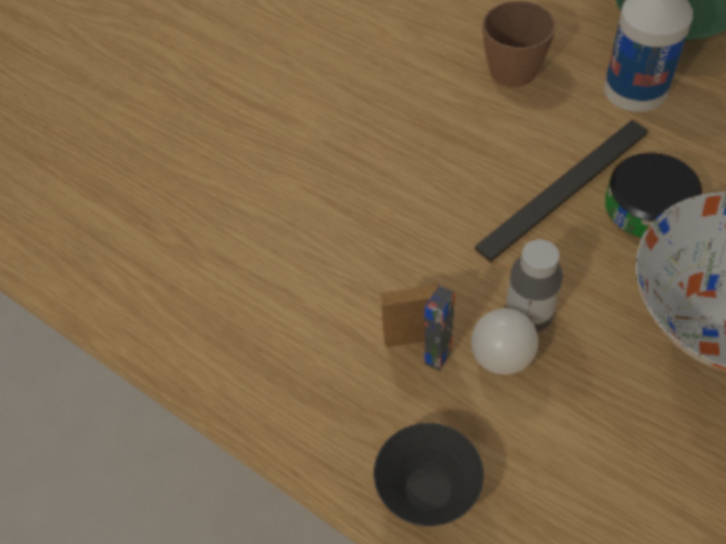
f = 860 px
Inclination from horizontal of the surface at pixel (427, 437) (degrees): 56°
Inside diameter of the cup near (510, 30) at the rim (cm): 7 cm
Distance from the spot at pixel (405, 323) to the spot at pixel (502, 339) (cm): 9 cm
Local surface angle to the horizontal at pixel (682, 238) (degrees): 58°
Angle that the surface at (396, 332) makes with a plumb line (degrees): 0°
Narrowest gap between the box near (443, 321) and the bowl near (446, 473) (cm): 7 cm
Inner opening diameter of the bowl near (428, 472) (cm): 8 cm
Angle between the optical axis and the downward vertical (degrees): 35°
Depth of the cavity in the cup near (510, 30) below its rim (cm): 6 cm
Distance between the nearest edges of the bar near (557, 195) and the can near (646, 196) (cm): 2 cm
